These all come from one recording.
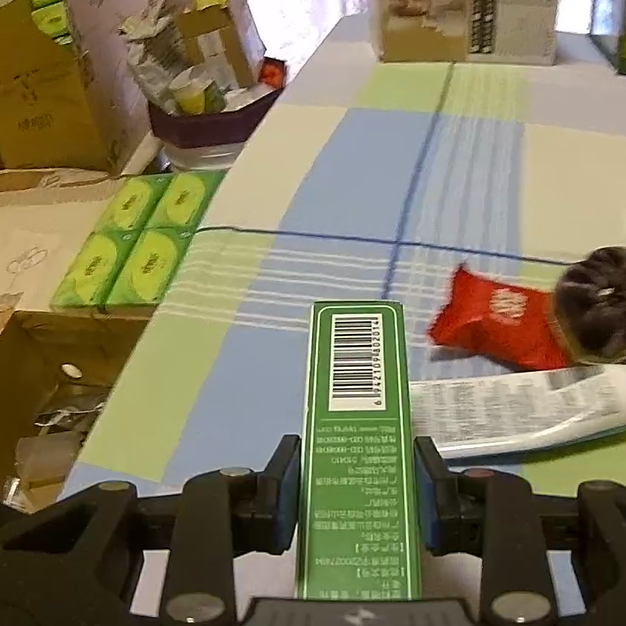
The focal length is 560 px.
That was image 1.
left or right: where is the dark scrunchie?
Right.
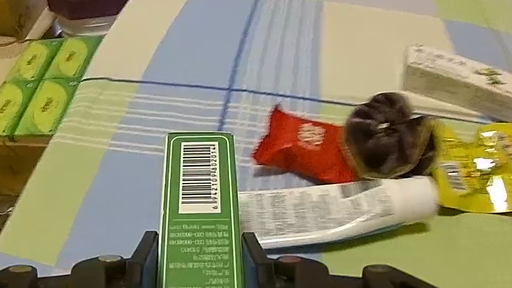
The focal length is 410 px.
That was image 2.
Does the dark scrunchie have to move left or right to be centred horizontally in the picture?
Left.
